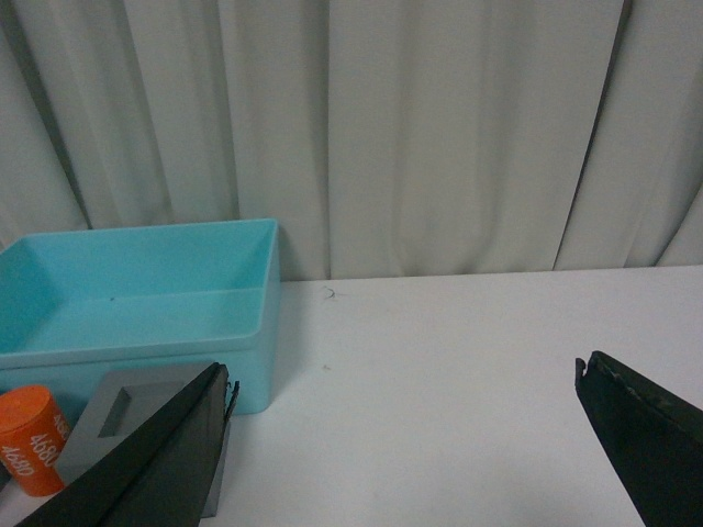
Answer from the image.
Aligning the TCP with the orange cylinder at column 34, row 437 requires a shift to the left.
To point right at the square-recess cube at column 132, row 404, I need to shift 18.5 cm left and 19.9 cm down.
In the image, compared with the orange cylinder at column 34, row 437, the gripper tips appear higher.
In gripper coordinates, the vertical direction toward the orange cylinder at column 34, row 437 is down.
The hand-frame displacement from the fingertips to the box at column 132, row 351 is 18.9 cm left, 16.8 cm down and 19.8 cm forward.
